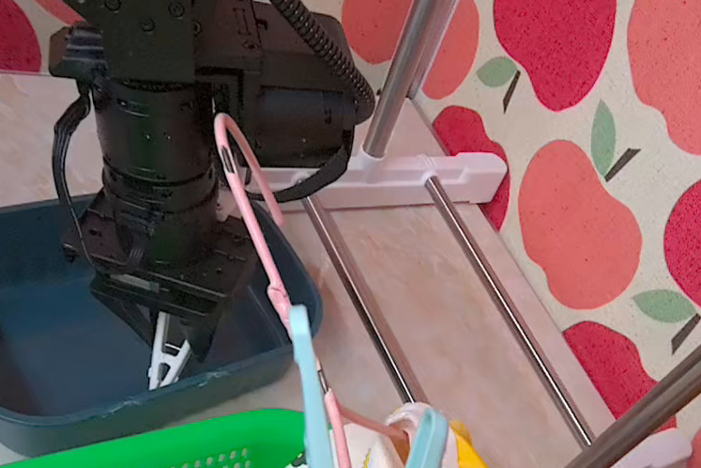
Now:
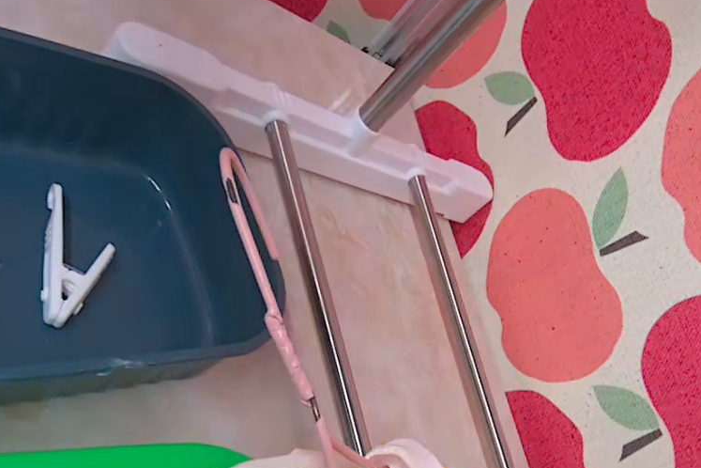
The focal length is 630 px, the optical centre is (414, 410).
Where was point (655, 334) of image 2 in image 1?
[670, 231]
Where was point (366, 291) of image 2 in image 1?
[406, 283]
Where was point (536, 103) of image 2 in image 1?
[520, 75]
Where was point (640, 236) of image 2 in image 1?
[633, 151]
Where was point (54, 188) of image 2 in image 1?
hidden
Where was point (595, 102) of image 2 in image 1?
[566, 53]
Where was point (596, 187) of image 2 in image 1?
[586, 125]
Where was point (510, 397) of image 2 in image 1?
[567, 333]
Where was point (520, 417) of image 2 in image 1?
[579, 347]
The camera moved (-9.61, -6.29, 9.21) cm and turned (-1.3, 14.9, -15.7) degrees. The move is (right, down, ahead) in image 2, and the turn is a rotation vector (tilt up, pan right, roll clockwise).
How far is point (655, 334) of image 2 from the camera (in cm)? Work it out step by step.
Match in image 1: (670, 231)
Lens distortion: small, but non-square pixels can throw off triangulation
Depth: about 57.3 cm
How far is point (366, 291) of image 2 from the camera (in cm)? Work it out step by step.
Match in image 1: (406, 283)
Lens distortion: small, but non-square pixels can throw off triangulation
Depth: about 53.5 cm
